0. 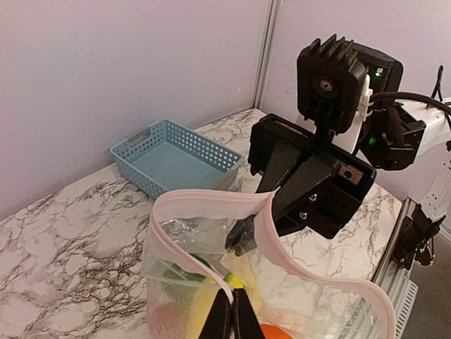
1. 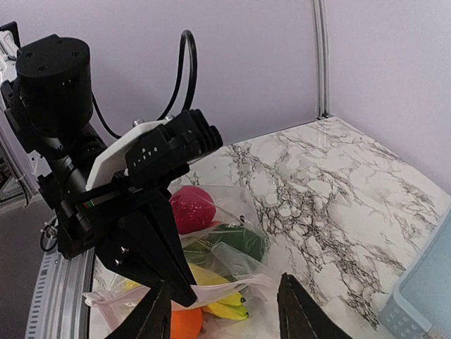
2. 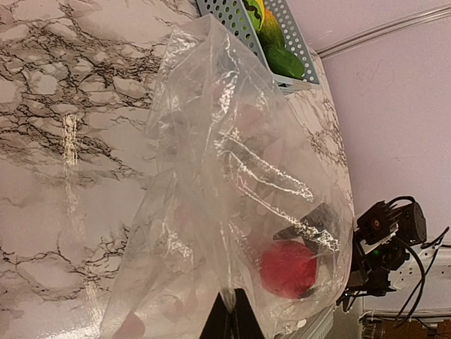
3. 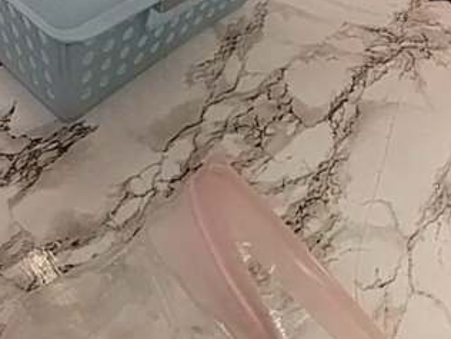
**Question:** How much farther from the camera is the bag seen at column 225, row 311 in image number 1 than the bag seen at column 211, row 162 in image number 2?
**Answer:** 2.1 inches.

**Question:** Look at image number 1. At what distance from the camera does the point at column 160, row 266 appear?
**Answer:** ~6.0 inches.

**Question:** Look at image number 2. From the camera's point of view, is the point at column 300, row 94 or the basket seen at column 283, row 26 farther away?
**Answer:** The point at column 300, row 94.

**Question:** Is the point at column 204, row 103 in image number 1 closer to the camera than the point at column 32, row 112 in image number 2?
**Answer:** Nope.

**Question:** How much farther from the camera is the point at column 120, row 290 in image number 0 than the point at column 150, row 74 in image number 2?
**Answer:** 5.4 inches.

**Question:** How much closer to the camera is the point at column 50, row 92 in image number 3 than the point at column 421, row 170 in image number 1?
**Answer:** 6.1 inches.

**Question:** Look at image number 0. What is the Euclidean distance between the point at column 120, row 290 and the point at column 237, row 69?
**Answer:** ~31.1 inches.

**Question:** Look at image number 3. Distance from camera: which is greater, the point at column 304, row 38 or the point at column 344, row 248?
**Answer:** The point at column 304, row 38.

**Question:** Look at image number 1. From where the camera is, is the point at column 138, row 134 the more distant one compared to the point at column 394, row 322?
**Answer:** Nope.

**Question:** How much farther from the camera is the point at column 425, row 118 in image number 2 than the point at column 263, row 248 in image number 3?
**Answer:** 12.3 inches.

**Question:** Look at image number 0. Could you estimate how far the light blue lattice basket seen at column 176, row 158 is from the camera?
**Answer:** ~26.8 inches.

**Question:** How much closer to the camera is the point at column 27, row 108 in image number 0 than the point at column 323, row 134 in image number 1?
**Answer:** 9.0 inches.

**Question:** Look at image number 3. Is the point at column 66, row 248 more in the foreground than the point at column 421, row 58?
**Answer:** Yep.

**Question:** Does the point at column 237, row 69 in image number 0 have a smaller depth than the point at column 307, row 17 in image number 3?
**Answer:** Nope.

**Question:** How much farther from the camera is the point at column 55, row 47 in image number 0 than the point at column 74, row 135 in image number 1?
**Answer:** 8.1 inches.

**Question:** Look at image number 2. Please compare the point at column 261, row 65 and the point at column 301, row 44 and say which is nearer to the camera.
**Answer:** The point at column 261, row 65.

